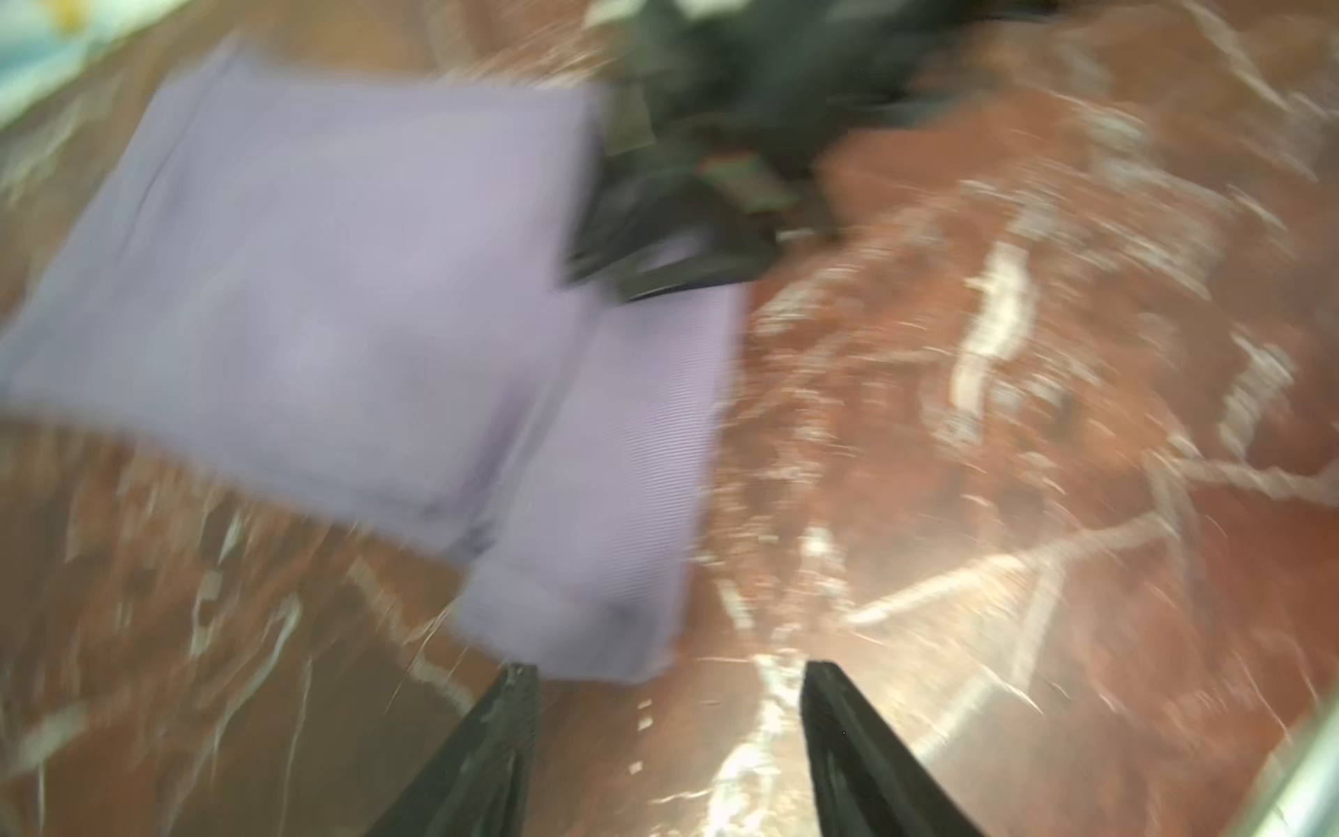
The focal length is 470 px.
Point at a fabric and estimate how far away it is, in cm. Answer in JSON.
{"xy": [304, 306], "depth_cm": 24.6}
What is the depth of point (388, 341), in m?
0.24
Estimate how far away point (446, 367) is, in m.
0.23
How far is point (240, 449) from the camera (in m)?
0.23
